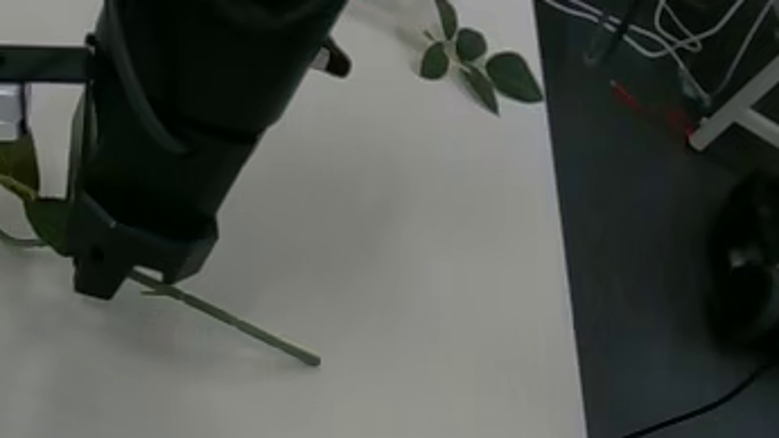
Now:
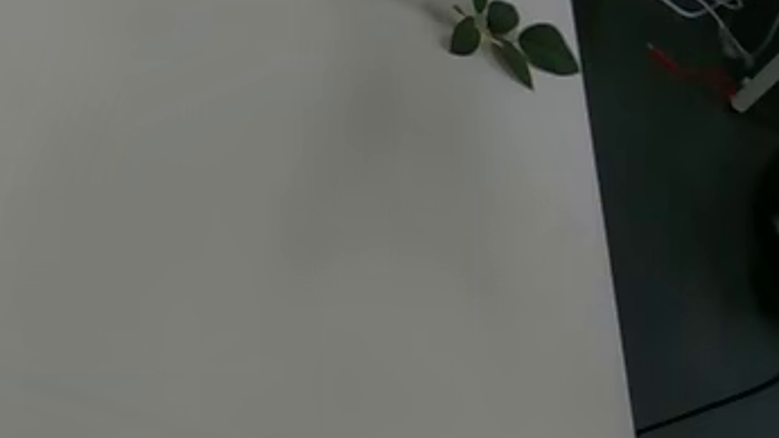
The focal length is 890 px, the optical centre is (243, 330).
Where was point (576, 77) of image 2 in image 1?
[540, 106]
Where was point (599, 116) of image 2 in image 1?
[562, 149]
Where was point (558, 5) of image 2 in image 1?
[525, 36]
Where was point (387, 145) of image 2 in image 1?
[357, 162]
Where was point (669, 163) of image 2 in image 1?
[629, 197]
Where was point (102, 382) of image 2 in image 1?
[73, 379]
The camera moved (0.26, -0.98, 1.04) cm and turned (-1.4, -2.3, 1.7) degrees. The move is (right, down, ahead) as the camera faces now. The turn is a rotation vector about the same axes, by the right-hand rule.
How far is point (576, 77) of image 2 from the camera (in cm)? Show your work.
In image 1: (540, 106)
Lens distortion: small
Corrected for the turn = (540, 106) rotated by (1.4, 2.3, -1.7) degrees = (575, 70)
Parallax in y = 70 - 77 = -7 px, too small to triangulate
Depth by eye ≈ 78.7 cm
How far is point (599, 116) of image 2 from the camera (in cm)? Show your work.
In image 1: (562, 149)
Lens distortion: small
Corrected for the turn = (562, 149) rotated by (1.4, 2.3, -1.7) degrees = (599, 113)
Parallax in y = 113 - 116 = -3 px, too small to triangulate
Depth by eye ≈ 231.0 cm
